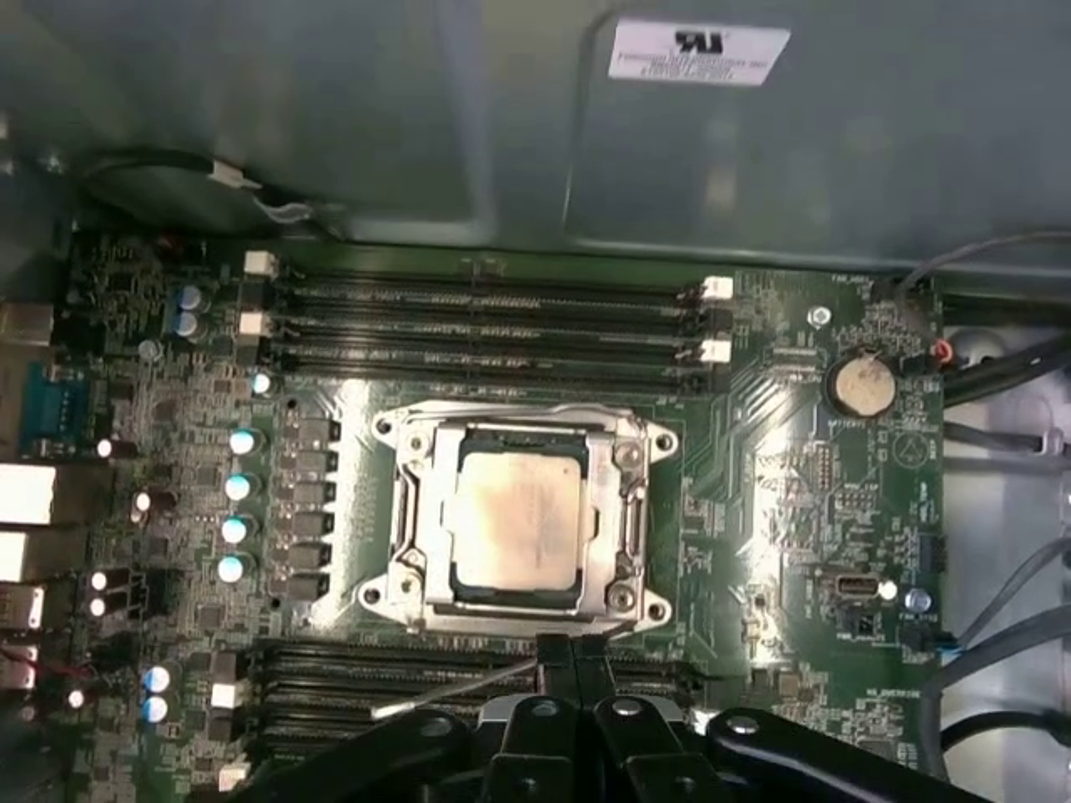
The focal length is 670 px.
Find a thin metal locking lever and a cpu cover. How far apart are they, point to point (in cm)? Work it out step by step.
Thin metal locking lever: pixel (482, 681), depth ~ 21.0 cm
Cpu cover: pixel (625, 522), depth ~ 21.6 cm
Gap in the image plane ~ 6.8 cm
Depth gap = 21.6 - 21.0 = 0.6 cm
Distance = sqrt(gap in the image plane**2 + depth gap**2) = sqrt(6.8**2 + 0.6**2) = 6.8 cm
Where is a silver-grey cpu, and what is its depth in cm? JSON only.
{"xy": [514, 522], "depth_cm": 21.3}
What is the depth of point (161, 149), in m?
0.173
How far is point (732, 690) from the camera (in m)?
0.217
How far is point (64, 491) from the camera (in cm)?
19.8
